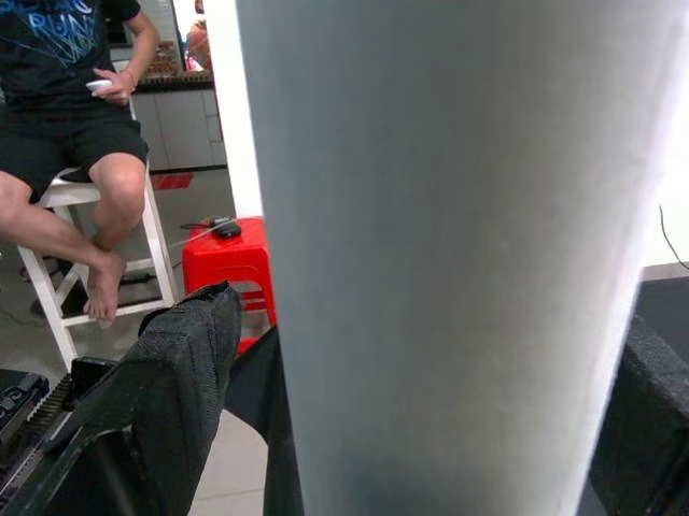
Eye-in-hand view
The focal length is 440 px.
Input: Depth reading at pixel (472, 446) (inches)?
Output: 2.4 inches
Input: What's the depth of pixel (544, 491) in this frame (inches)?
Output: 2.8 inches
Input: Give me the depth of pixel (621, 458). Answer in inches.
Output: 2.7 inches
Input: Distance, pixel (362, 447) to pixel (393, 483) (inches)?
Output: 0.3 inches
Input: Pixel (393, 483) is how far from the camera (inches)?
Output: 2.6 inches
